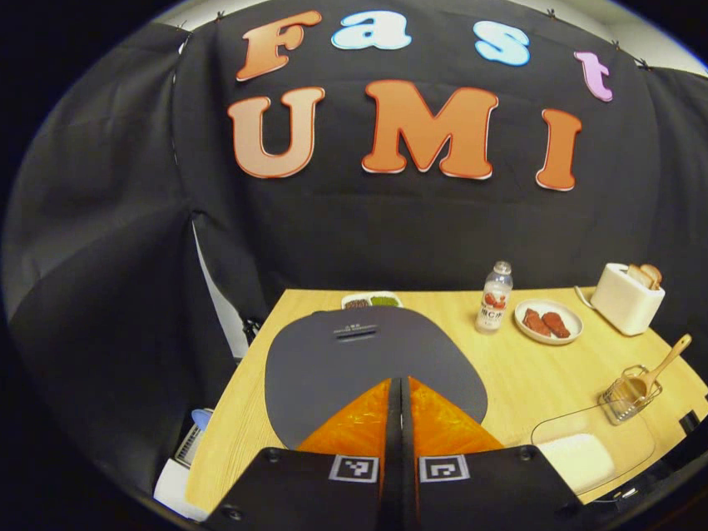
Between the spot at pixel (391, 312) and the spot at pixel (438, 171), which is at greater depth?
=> The spot at pixel (438, 171).
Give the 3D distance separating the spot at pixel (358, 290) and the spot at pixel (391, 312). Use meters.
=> Approx. 0.516 metres.
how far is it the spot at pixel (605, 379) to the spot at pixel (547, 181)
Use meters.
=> Approx. 0.593 metres.
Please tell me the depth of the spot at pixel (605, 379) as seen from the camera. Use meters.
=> Approx. 0.304 metres.
